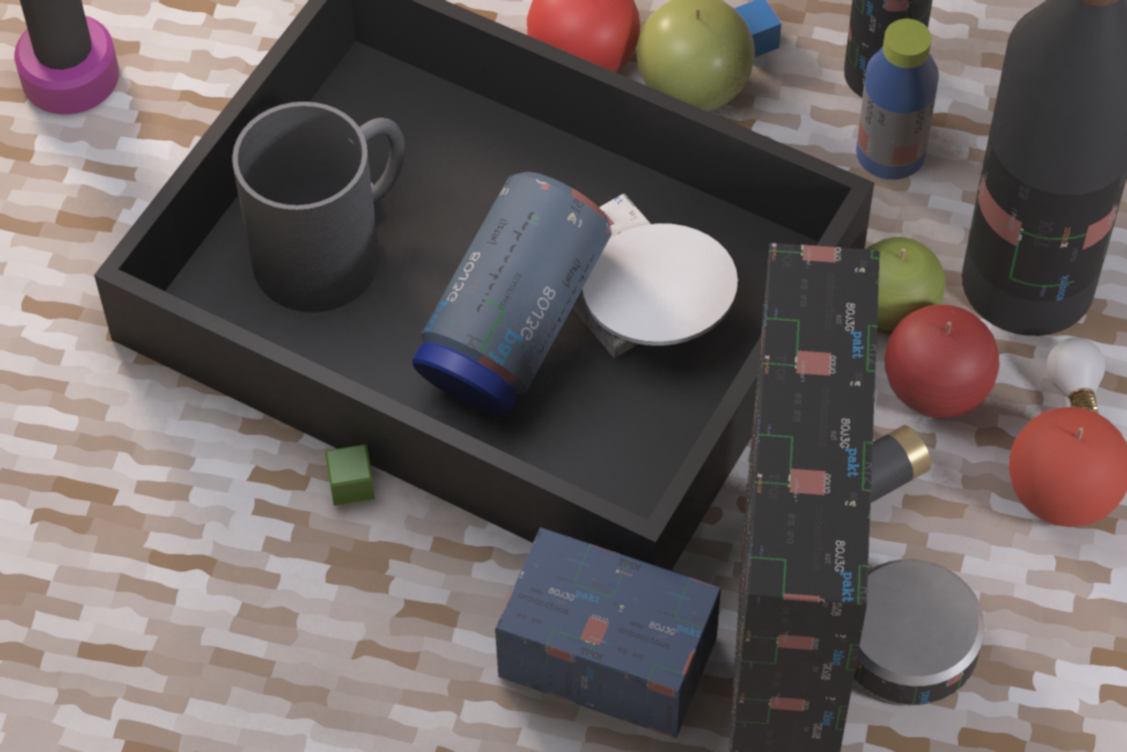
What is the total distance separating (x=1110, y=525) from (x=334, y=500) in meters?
0.484

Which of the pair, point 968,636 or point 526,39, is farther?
point 526,39

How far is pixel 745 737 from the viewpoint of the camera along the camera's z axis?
1469 millimetres

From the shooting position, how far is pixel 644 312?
1.731m

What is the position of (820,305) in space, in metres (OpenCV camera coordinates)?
(0.134, -0.037, 1.424)

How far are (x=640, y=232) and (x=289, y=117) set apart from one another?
0.785 feet

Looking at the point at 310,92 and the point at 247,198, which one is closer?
the point at 247,198

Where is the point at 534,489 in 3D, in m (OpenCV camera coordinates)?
(-0.017, 0.068, 1.631)

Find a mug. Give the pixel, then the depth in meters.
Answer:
(305, 171), 1.787 meters

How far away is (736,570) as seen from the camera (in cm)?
167.9

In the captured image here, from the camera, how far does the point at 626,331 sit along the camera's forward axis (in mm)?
1722

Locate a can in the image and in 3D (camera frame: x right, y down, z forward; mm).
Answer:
(918, 633), at (211, 153, 1615)

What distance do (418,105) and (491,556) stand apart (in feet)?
1.171

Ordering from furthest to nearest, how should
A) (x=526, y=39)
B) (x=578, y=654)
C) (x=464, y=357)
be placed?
(x=526, y=39)
(x=464, y=357)
(x=578, y=654)

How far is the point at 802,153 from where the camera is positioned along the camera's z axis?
5.767 ft

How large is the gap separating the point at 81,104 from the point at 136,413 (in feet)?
0.816

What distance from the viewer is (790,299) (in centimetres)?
142.6

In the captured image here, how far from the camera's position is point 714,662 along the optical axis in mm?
1645

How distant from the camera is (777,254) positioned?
1.442 m
